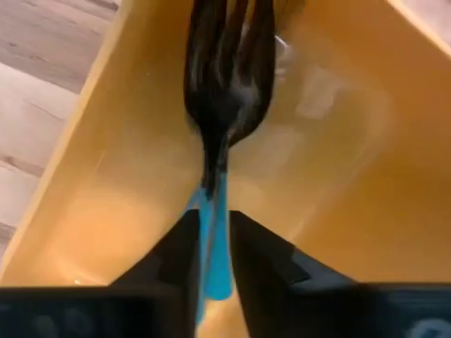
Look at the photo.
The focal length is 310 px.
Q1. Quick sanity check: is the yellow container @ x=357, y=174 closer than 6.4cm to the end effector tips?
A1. no

